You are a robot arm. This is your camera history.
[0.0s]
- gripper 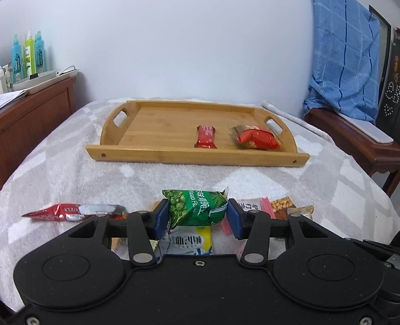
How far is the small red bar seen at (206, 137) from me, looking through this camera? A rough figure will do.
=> about 32 centimeters
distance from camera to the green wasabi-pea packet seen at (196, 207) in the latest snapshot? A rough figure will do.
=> about 14 centimeters
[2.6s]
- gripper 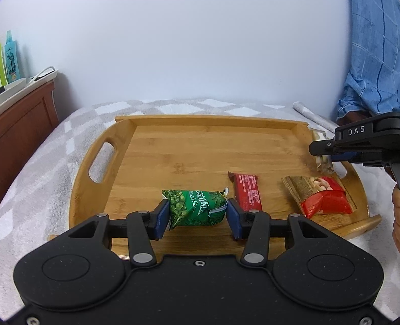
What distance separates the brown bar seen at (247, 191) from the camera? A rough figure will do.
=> about 19 centimeters
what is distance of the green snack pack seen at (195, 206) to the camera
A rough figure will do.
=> about 14 centimeters
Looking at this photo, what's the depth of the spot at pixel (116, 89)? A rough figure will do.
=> about 50 centimeters
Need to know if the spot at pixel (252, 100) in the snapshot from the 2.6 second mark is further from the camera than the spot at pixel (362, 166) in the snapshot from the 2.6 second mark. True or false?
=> true
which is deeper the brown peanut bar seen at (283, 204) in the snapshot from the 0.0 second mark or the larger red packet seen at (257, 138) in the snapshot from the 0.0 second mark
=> the larger red packet
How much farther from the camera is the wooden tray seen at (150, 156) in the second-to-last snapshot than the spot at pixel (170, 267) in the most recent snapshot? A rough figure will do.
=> 22 centimeters
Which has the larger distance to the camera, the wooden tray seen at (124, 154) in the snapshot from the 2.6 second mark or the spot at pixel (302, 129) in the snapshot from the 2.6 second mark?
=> the spot at pixel (302, 129) in the snapshot from the 2.6 second mark
